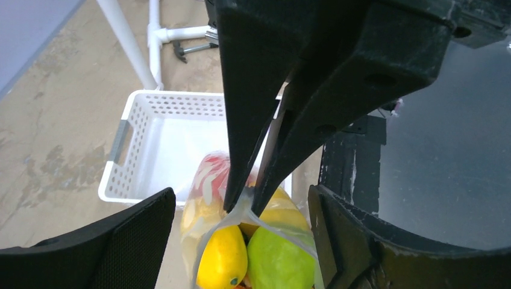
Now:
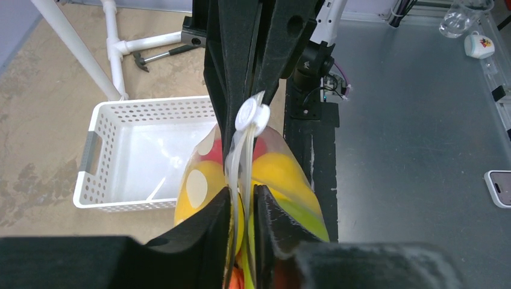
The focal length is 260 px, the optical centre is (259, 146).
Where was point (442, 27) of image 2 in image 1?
[509, 45]
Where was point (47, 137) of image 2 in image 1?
[78, 120]
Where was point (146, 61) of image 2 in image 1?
[185, 52]
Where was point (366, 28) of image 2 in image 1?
hidden
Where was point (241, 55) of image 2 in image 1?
moved
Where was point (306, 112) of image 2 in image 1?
[351, 125]
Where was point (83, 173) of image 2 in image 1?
[111, 164]
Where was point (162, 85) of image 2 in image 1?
[199, 78]
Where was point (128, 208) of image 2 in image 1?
hidden
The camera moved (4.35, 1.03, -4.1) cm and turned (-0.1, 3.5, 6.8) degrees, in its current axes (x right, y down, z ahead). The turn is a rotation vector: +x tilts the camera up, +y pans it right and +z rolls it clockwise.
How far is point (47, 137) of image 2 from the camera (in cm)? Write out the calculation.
Match in image 1: (78, 120)
Lens distortion: small
Without the rotation = (78, 120) rotated by (0.1, -3.5, -6.8) degrees = (51, 142)
Shift in y = 142 - 137 = 5 px, too small to triangulate
Depth: about 56.1 cm
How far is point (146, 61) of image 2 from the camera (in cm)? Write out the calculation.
Match in image 1: (185, 52)
Lens distortion: small
Without the rotation = (185, 52) rotated by (0.1, -3.5, -6.8) degrees = (157, 60)
Shift in x = 157 - 146 = 11 px
Pixels from centre = 157 - 259 = -102 px
Depth = (focal length * move right - pixels from centre * move ahead) / shift = (260 * 4.35 - (-102) * (-4.1)) / 11 = (1131 - 418.2) / 11 = 712.8 / 11 = 64.8 cm
